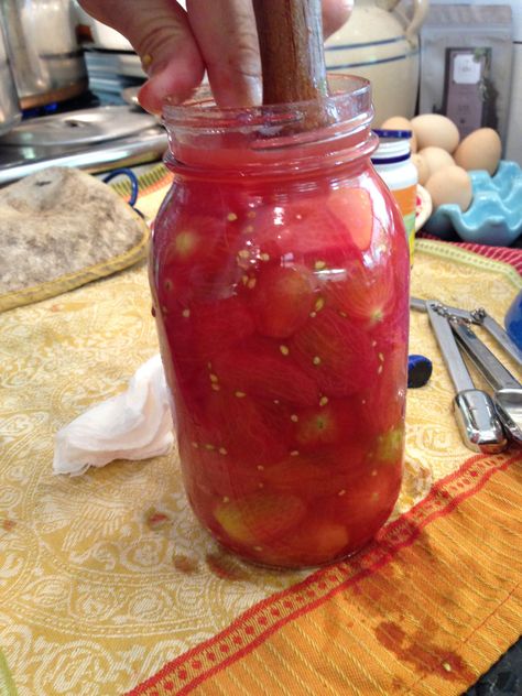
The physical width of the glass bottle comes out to 9.8 centimetres.
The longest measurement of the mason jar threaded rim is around 7.7 centimetres.
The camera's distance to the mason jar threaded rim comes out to 38.6 centimetres.
